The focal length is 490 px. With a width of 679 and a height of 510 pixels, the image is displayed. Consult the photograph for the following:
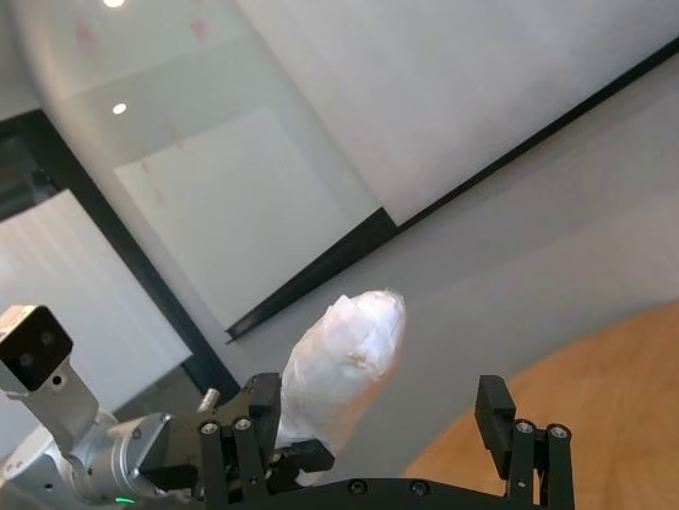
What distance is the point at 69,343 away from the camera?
0.318 meters

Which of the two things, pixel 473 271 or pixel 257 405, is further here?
pixel 473 271

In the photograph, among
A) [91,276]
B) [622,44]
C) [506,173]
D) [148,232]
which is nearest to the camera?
[622,44]

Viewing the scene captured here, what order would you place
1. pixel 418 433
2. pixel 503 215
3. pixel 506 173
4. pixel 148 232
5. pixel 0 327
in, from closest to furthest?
1. pixel 0 327
2. pixel 506 173
3. pixel 503 215
4. pixel 418 433
5. pixel 148 232

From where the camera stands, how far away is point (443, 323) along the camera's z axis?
2.940ft

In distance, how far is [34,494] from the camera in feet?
1.234

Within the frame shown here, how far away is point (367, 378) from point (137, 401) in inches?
91.28

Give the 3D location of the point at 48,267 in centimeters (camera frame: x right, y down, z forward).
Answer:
(-130.4, 5.8, 217.0)

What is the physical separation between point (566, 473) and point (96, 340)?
2351mm

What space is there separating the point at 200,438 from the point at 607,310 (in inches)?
24.70

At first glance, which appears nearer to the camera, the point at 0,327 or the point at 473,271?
the point at 0,327

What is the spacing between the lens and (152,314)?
225.1cm

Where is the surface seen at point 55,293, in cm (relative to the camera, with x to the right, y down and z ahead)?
(-125.9, 17.2, 214.9)

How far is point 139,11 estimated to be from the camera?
3.646ft

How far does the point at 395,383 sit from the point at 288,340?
48.1 cm

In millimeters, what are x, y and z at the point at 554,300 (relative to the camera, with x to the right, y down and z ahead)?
(306, 65, 680)

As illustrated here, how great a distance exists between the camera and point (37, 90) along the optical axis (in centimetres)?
220.0

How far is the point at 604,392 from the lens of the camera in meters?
0.480

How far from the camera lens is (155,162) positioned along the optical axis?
1558 millimetres

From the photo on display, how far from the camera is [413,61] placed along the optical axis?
2.004 ft

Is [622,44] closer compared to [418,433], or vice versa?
[622,44]

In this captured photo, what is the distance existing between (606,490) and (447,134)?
1.435 ft

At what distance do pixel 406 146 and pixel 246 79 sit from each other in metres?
0.407
